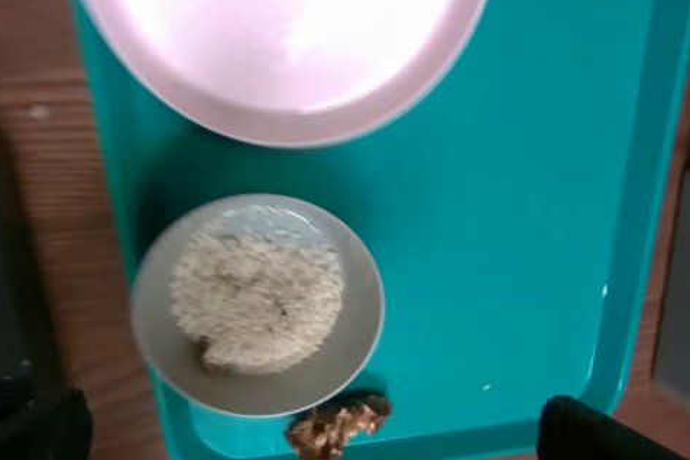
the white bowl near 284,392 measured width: 125 mm
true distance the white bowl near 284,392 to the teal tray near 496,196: 167 mm
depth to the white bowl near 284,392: 261 mm
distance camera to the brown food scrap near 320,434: 289 mm
